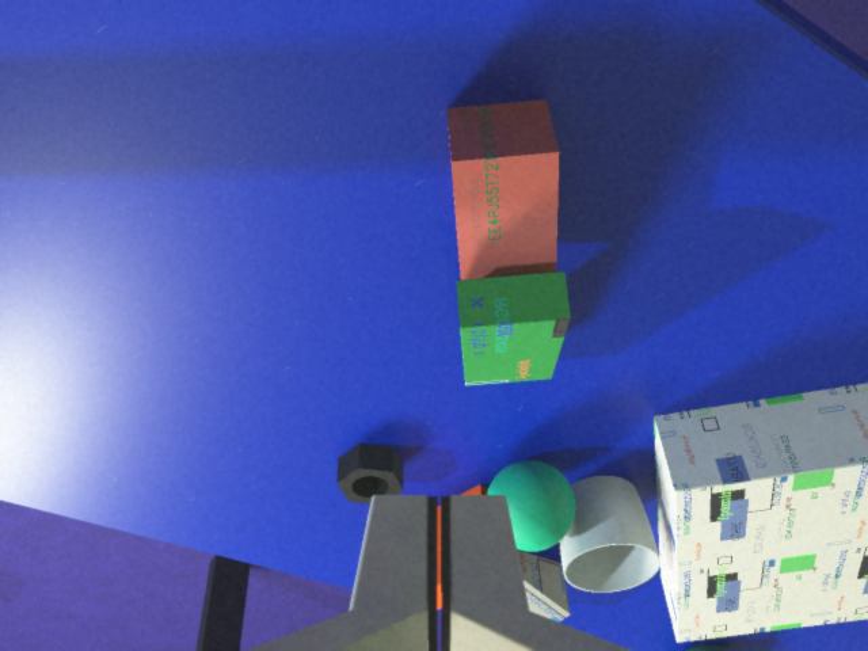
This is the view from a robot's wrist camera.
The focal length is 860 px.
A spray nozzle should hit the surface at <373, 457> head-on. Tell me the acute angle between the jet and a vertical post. Approx. 90 degrees.
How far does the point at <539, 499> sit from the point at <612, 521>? Approx. 2.4 inches.
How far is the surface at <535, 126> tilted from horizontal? Approx. 90 degrees.
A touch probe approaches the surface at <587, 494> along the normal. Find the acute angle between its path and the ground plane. Approx. 7 degrees.
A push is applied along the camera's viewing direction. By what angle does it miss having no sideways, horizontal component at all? Approx. 45 degrees.
